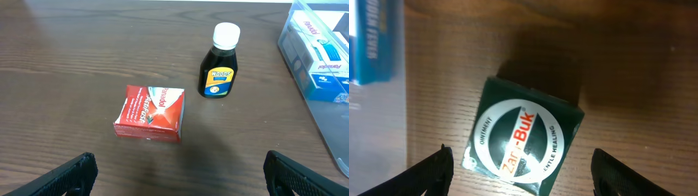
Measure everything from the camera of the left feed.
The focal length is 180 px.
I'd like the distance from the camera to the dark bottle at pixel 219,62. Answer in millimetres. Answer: 230 millimetres.
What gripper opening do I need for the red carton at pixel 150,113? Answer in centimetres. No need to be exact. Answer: 8 centimetres.
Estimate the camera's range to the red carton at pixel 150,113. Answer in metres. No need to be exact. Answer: 0.22 metres.
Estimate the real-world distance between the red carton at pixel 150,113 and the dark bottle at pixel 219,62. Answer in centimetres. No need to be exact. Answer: 11 centimetres.
